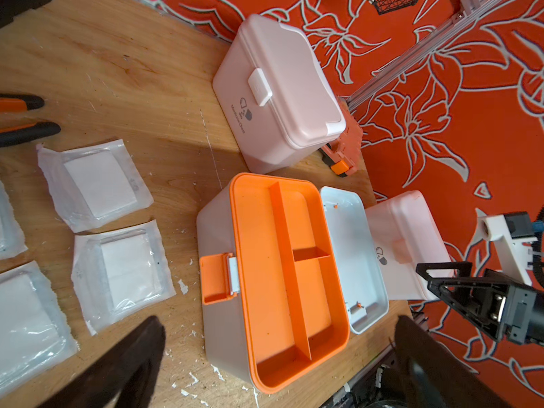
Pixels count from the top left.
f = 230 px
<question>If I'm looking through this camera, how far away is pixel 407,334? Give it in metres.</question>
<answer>0.085 m</answer>
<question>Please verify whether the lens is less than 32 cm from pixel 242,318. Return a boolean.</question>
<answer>true</answer>
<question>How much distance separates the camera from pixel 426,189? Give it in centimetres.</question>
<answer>69.1 cm</answer>
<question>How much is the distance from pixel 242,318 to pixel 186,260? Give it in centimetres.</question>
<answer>14.6 cm</answer>
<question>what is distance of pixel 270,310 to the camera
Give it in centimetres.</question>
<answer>27.5 cm</answer>
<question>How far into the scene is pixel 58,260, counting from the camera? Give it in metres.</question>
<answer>0.261 m</answer>
